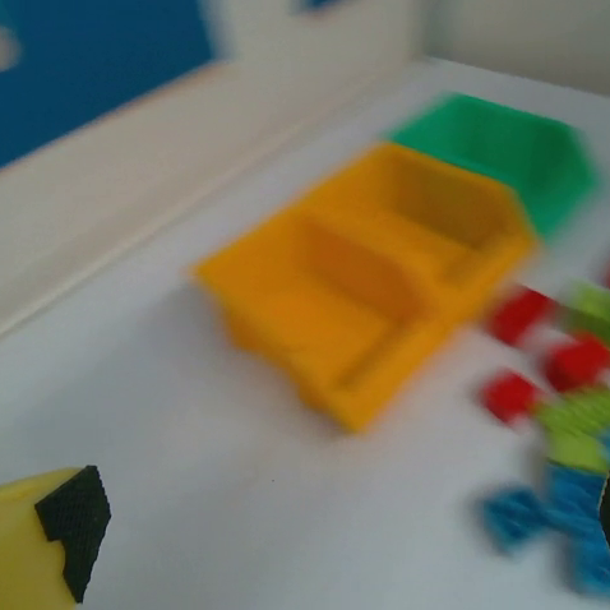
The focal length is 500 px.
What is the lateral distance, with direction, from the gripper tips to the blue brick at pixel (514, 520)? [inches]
right 4in
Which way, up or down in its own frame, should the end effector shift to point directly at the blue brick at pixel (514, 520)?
down
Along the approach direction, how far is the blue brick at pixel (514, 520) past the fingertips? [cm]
15cm
